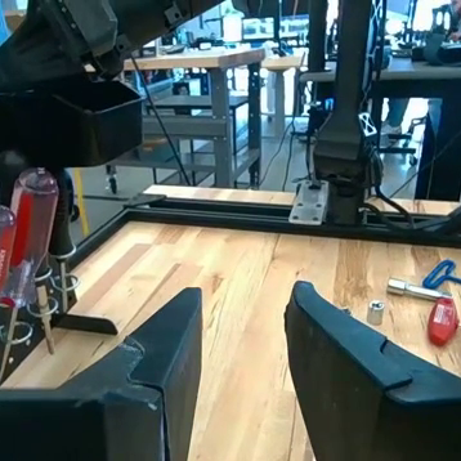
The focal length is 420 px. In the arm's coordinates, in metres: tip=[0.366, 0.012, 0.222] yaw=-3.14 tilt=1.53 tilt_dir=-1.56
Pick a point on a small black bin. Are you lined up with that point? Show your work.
Small black bin: pixel (93, 119)
Going straight down, the gripper lands: below the picture
Gap right in the picture ≈ -0.091 m
Gap up in the picture ≈ 0.206 m
Picture right, in the arm's axes = (cos(yaw), sin(yaw)) = (cos(-3.14), sin(-3.14)) = (-1.000, -0.002)
Picture up, in the arm's axes = (-sin(yaw), cos(yaw)) = (0.002, -1.000)
Move = gap right * picture right + gap up * picture up = -0.091 * (-1.000, -0.002) + 0.206 * (0.002, -1.000) = (0.091, -0.206) m
New position = tip + move = (0.366, 0.012) + (0.091, -0.206) = (0.457, -0.194) m
Length of the move = sqrt(0.091^2 + (-0.206)^2) = 0.225 m
Lined up (within 0.02 m)? 0.225 >= 0.02, so no
